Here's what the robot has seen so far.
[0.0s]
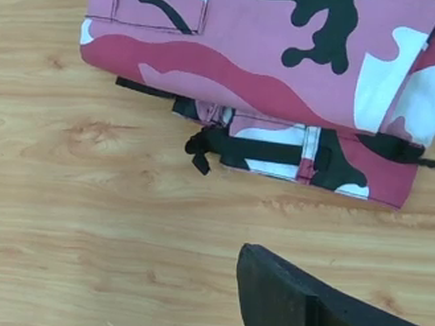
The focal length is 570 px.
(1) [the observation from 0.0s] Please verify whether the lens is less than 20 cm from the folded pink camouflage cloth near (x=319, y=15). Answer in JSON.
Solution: {"result": false}
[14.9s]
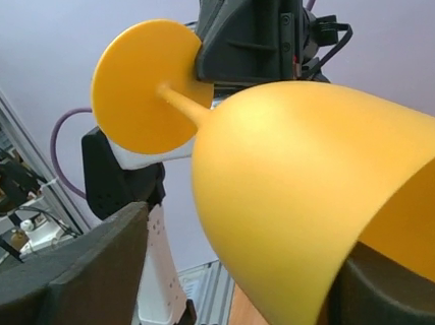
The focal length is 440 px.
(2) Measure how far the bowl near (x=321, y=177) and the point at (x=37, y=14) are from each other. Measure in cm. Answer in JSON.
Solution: {"result_cm": 85.9}
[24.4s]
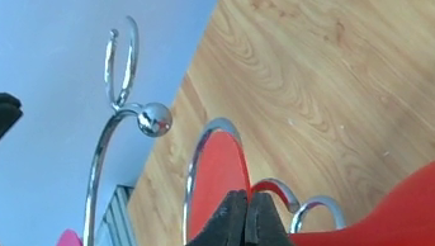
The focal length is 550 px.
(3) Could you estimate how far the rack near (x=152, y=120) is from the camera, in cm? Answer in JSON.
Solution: {"result_cm": 22.0}
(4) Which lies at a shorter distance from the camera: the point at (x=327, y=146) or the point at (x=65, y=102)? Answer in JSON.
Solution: {"result": "point at (x=327, y=146)"}
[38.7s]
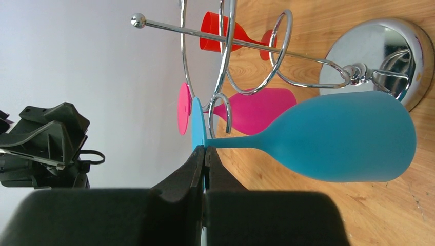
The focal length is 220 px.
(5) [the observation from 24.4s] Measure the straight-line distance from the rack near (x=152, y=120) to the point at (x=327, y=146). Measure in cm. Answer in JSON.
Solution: {"result_cm": 32.3}
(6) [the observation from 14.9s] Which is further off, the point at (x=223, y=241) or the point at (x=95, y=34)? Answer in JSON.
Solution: {"result": "point at (x=95, y=34)"}
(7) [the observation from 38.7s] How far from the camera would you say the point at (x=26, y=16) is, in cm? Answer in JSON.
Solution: {"result_cm": 64.3}
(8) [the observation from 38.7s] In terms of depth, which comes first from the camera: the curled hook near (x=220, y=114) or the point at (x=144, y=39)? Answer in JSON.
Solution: {"result": "curled hook near (x=220, y=114)"}
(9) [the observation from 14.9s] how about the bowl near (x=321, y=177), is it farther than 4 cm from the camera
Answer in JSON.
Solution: {"result": true}
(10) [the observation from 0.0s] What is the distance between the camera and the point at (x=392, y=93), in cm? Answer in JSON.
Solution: {"result_cm": 37.0}
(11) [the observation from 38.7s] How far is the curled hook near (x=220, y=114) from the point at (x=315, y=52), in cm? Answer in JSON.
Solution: {"result_cm": 22.3}
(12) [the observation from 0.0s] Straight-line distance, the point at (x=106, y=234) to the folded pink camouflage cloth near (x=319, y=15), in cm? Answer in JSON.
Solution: {"result_cm": 21.0}
